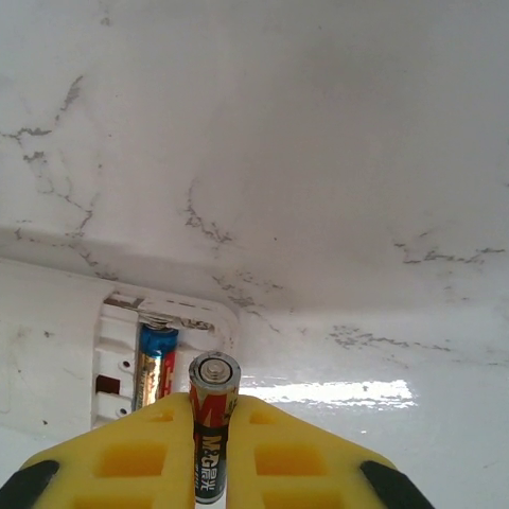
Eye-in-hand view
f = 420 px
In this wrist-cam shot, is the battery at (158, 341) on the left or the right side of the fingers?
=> left
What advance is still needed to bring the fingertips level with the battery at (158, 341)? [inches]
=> 0.9 in
